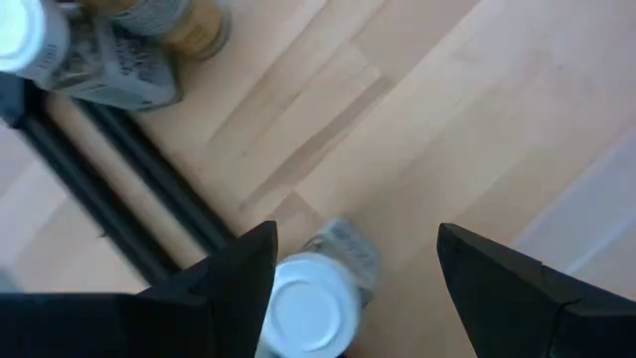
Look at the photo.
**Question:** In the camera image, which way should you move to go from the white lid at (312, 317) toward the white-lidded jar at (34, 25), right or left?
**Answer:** left

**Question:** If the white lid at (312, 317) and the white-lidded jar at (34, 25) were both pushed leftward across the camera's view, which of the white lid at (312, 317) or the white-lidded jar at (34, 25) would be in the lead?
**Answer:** the white-lidded jar

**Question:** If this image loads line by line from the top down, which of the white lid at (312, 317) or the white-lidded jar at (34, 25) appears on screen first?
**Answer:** the white-lidded jar

